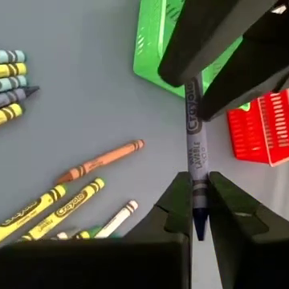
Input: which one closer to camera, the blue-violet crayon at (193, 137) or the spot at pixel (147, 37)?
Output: Going with the blue-violet crayon at (193, 137).
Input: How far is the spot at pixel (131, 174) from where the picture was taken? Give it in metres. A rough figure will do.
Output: I'd say 0.26 metres.
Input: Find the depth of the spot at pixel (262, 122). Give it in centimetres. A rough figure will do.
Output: Roughly 33 centimetres from the viewpoint.
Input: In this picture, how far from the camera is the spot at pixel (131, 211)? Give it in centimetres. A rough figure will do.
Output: It's 24 centimetres away.
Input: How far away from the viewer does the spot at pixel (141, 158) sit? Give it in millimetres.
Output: 266 millimetres, roughly.
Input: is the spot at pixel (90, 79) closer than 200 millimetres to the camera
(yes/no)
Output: No.
